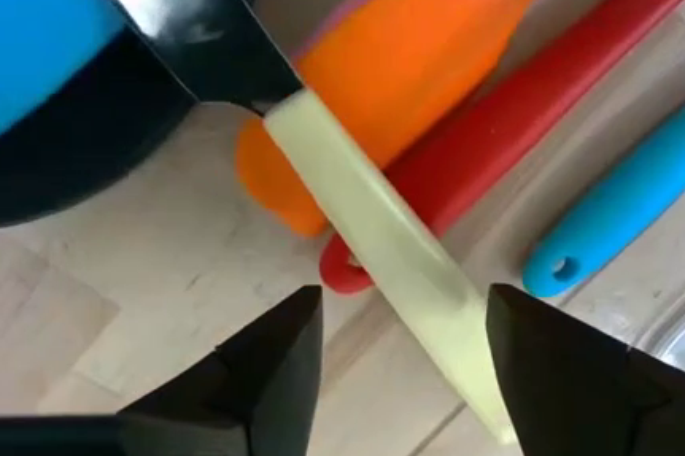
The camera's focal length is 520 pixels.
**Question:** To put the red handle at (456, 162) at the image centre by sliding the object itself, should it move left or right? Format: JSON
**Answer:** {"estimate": "left"}

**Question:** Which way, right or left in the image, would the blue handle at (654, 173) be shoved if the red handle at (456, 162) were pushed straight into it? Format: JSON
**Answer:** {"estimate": "right"}

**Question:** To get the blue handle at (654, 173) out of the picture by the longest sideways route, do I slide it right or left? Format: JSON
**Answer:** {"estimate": "left"}

